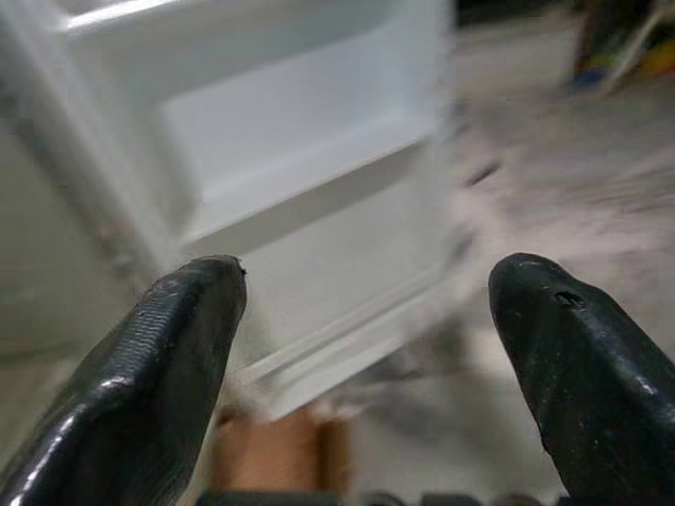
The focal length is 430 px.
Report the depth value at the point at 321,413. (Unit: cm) The camera is 89.5 cm from the point at 321,413.
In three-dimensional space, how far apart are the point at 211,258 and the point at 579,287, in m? I get 0.073 m.
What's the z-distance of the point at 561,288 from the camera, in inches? 3.1 in.
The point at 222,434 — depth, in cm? It's about 65.5 cm away.
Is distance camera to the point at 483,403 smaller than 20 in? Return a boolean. False
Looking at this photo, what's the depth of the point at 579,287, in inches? Depth: 3.1 in.
